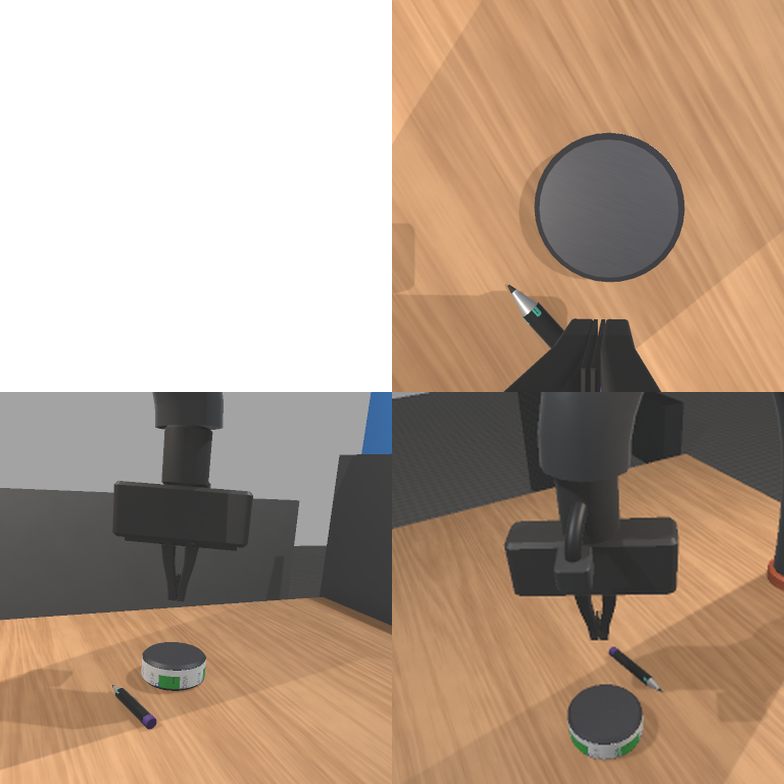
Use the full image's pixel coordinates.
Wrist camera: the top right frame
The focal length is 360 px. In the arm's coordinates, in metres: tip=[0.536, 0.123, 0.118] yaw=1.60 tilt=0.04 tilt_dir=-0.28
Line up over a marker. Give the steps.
Marker: at (538, 318)
Where the gripper would land: (614, 265)
Gap right in the image ≈ -0.050 m
Gap up in the image ≈ -0.041 m
Image right, in the arm's axes = (cos(yaw), sin(yaw)) = (cos(1.60), sin(1.60)) = (-0.029, 1.000)
Image up, in the arm's axes = (-sin(yaw), cos(yaw)) = (-1.000, -0.029)
Move = gap right × image right + gap up × image up = -0.050 × (-0.029, 1.000) + (-0.041) × (-1.000, -0.029) = (0.042, -0.049) m
Target = tip + move = (0.536, 0.123) + (0.042, -0.049) = (0.578, 0.074) m
Length of the move = √(0.042² + (-0.049)²) = 0.065 m
Lined up before moving (within 0.02 m)? 0.065 ≥ 0.02, so no
